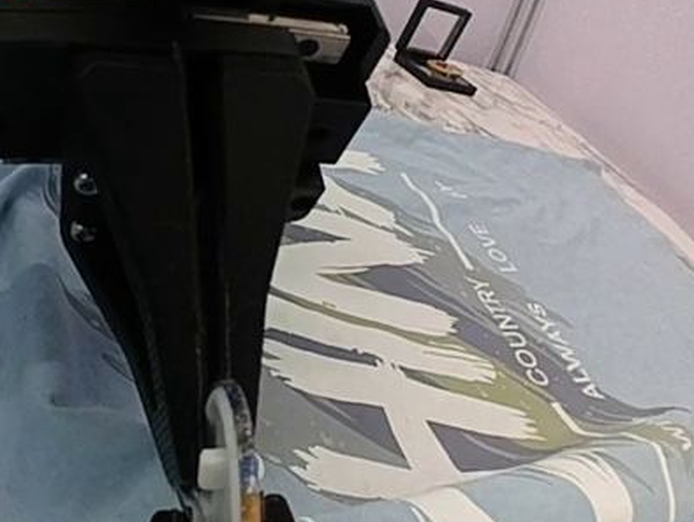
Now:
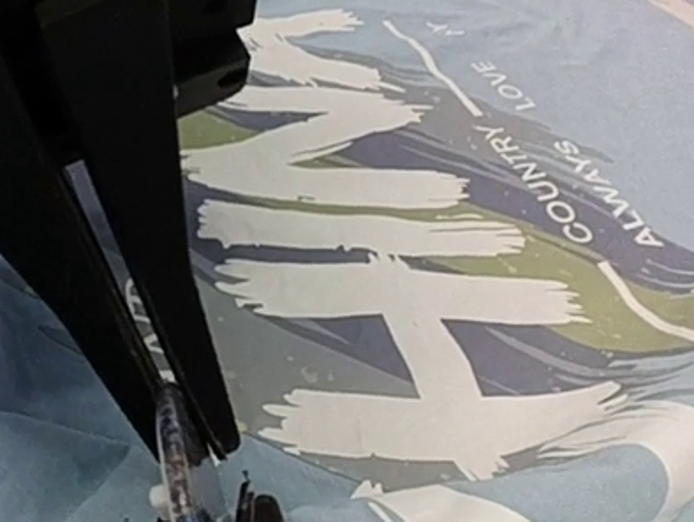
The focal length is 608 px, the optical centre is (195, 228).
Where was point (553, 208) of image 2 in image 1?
[521, 355]
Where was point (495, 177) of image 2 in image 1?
[478, 321]
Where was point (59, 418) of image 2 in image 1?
[118, 434]
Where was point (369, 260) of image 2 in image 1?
[375, 364]
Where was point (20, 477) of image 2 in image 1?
[79, 476]
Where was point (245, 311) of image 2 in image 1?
[278, 380]
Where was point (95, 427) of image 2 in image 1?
[150, 447]
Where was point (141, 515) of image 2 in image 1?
hidden
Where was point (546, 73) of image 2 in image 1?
[529, 245]
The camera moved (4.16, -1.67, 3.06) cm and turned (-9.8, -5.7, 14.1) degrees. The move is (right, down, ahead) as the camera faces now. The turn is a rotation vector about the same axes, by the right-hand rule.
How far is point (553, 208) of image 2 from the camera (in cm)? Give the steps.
In image 1: (521, 355)
Lens distortion: too large to triangulate
Depth by eye ≈ 20.3 cm
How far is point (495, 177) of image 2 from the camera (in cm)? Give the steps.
In image 1: (478, 321)
Lens distortion: too large to triangulate
Depth by eye ≈ 21.6 cm
